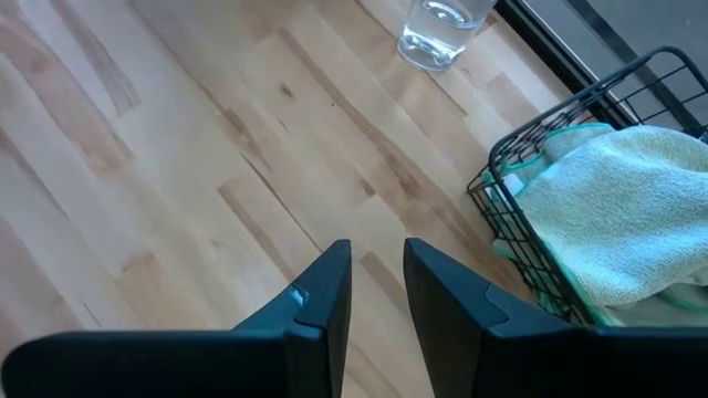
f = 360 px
Point 524,210 vs point 357,113, which is nearer the lens? Point 524,210.
Pick the farther one: point 365,346 or point 522,58. Point 522,58.
Camera-to-point 569,127 range (meters)? Approx. 0.366 m.
If I drew a straight line from point 357,113 to point 107,95, how long would it be (meters)? Approx. 0.277 m.
Let me check the distance from point 365,346 to point 569,127. (Unit: meters) Approx. 0.307 m.
quick q: point 107,95 under 0.17 m from the cam? (Y/N) N.
